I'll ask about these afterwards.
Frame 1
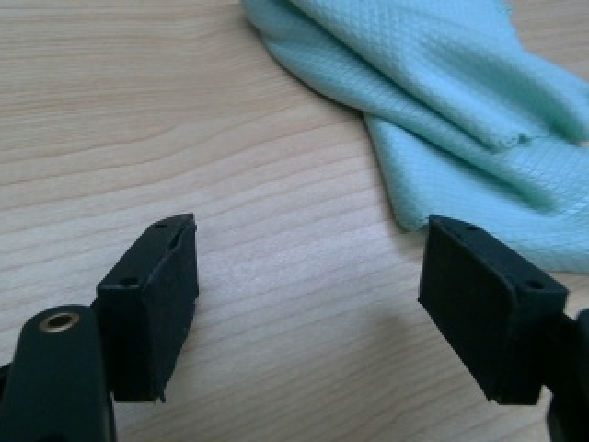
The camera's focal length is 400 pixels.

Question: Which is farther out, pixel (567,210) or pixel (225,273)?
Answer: pixel (567,210)

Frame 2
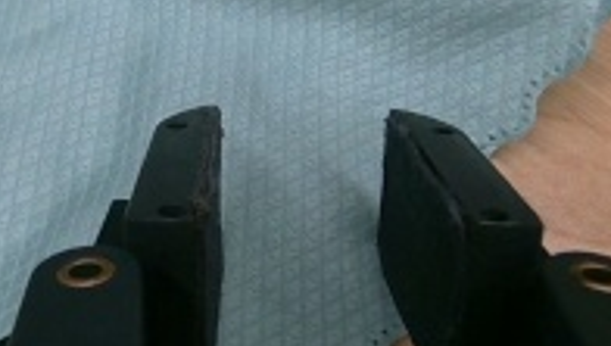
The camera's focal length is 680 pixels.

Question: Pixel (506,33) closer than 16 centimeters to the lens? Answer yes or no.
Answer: Yes.

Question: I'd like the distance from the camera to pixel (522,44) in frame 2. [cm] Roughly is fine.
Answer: 12

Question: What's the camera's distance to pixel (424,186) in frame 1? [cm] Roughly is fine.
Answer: 13

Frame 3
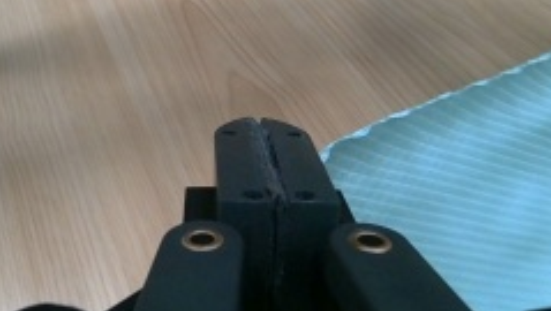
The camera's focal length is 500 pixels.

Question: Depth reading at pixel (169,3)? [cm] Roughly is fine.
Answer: 25

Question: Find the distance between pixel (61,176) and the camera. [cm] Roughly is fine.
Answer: 18

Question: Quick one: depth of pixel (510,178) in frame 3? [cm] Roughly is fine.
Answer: 21

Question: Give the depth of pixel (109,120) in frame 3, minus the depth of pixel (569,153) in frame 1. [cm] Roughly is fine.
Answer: 5

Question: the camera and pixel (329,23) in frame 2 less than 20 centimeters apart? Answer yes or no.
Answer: Yes.

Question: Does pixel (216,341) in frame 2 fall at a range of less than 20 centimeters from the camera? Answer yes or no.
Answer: Yes.

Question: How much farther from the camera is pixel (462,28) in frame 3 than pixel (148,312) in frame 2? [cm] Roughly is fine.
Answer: 19

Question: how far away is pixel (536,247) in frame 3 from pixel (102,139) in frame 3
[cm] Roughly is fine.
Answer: 17

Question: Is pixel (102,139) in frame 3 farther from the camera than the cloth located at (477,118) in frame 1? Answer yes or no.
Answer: Yes.

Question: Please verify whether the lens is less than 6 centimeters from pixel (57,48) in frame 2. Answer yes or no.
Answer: No.

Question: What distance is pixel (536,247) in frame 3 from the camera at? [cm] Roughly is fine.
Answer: 19

